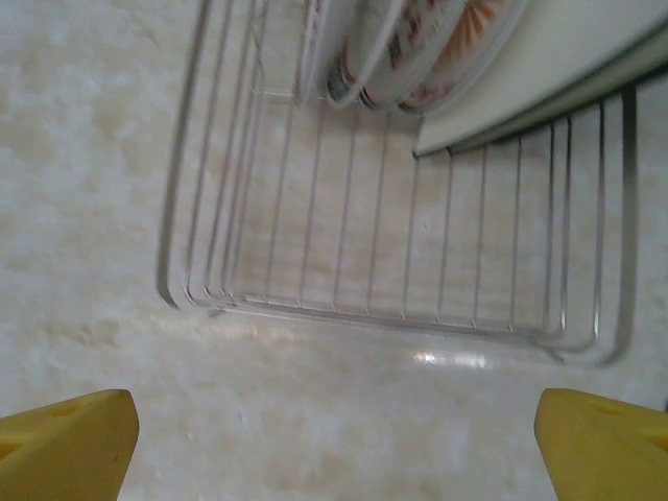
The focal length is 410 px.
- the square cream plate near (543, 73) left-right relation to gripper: Right.
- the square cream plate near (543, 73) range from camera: 24cm.
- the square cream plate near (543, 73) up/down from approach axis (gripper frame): Up: 6cm.
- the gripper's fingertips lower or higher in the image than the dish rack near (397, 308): Lower.
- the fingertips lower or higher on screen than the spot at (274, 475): Higher.
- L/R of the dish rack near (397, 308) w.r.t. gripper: Right.
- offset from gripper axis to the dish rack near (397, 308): Right: 6cm, then down: 13cm.
